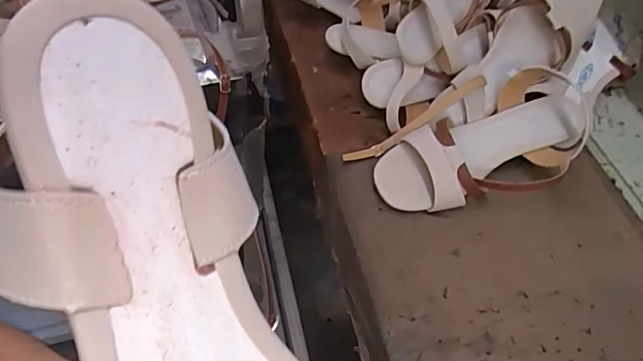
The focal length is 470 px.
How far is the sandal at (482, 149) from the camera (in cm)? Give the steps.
Opposite edges: (389, 206), (585, 98)
Actual span ~ 23.1 cm
Span in the image = sqrt((585 - 389)**2 + (206 - 98)**2) = 224 px
Distance = focal length * actual span / span in the image = 470 * 23.1 / 224 = 48.5 cm
